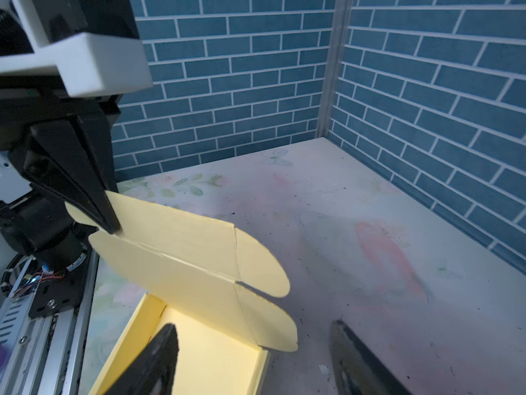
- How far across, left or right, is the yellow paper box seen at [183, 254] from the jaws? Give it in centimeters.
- 4.3 centimeters left
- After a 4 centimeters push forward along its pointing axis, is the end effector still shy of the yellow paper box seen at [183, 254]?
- Yes
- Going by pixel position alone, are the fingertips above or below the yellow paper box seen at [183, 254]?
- Below
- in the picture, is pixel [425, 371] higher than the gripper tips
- No
